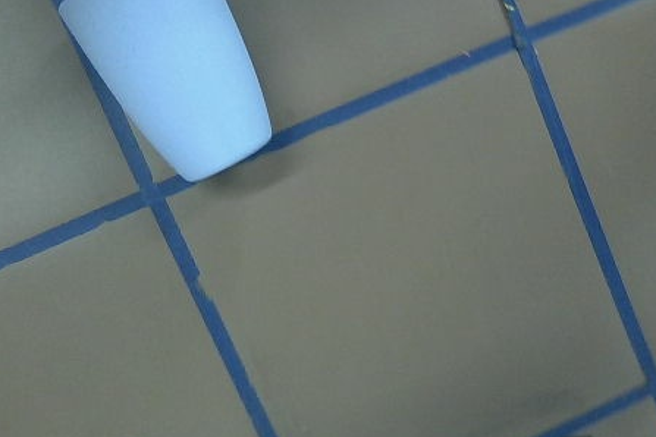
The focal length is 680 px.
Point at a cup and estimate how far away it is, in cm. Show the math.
Location: (150, 19)
Edges: (113, 94), (238, 32)
Size in pixels = sqrt((238 - 113)**2 + (94 - 32)**2) = 140 px
Physical size ~ 7.0 cm
Depth = focal length * physical size / size in pixels = 680 * 7.0 / 140 = 34.0 cm
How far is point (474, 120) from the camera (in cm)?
41.4
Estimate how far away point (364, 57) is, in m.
0.40
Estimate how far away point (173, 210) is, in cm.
39.7
